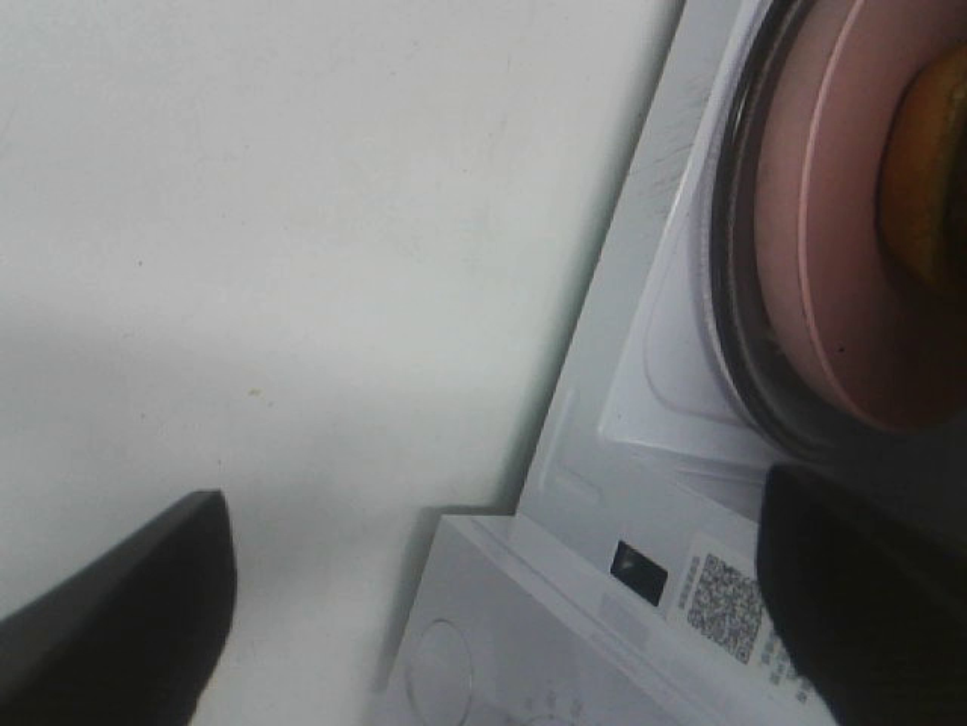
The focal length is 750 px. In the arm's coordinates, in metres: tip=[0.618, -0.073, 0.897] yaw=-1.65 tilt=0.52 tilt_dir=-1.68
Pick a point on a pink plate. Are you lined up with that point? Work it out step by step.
Pink plate: at (881, 348)
Going straight down, the gripper lands at: (242, 279)
Offset right in the image: about 0.246 m
Offset up in the image: about -0.049 m
Image right, in the arm's axes = (cos(yaw), sin(yaw)) = (cos(-1.65), sin(-1.65)) = (-0.079, -0.997)
Image up, in the arm's axes = (-sin(yaw), cos(yaw)) = (0.997, -0.079)
Move = offset right * image right + offset up * image up = 0.246 * (-0.079, -0.997) + (-0.049) * (0.997, -0.079) = (-0.068, -0.241) m
Goal = tip + move = (0.618, -0.073) + (-0.068, -0.241) = (0.550, -0.314) m
Distance to move = sqrt((-0.068)^2 + (-0.241)^2) = 0.250 m
Lined up (within 0.02 m)? 0.250 >= 0.02, so no
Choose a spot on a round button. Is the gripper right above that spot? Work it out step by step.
Round button: at (441, 666)
Going straight down, the gripper lands at: (242, 279)
Offset right in the image: about 0.042 m
Offset up in the image: about -0.133 m
Image right, in the arm's axes = (cos(yaw), sin(yaw)) = (cos(-1.65), sin(-1.65)) = (-0.079, -0.997)
Image up, in the arm's axes = (-sin(yaw), cos(yaw)) = (0.997, -0.079)
Move = offset right * image right + offset up * image up = 0.042 * (-0.079, -0.997) + (-0.133) * (0.997, -0.079) = (-0.136, -0.031) m
Goal = tip + move = (0.618, -0.073) + (-0.136, -0.031) = (0.482, -0.104) m
Distance to move = sqrt((-0.136)^2 + (-0.031)^2) = 0.139 m
Lined up (within 0.02 m)? 0.139 >= 0.02, so no
